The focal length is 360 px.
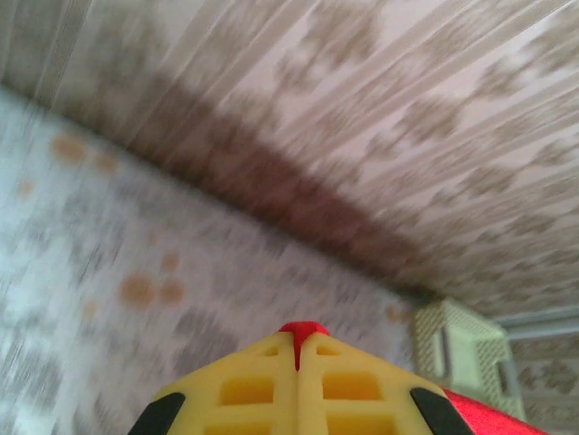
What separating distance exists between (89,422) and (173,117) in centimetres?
32.3

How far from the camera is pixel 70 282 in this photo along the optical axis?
367 mm

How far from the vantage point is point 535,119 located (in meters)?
0.373

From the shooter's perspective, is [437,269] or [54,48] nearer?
[54,48]

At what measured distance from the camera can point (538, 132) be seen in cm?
38.7

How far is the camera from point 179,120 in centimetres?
42.0

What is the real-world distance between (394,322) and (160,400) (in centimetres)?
72.0

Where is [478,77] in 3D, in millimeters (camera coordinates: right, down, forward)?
(179, -133, 340)

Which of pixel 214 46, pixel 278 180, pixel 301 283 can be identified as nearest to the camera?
pixel 214 46

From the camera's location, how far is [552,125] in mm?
378

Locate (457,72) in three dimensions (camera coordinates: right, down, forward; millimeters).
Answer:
(158, -136, 336)

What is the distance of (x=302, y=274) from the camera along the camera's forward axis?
0.597 metres

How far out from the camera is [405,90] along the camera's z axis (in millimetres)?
359

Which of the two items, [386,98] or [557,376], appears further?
[557,376]

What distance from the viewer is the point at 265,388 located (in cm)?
7.1

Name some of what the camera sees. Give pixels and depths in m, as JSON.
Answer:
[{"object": "red tuft", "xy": [302, 329], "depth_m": 0.090}]

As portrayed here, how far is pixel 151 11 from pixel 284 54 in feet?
0.398

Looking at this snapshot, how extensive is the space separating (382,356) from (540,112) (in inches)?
18.58
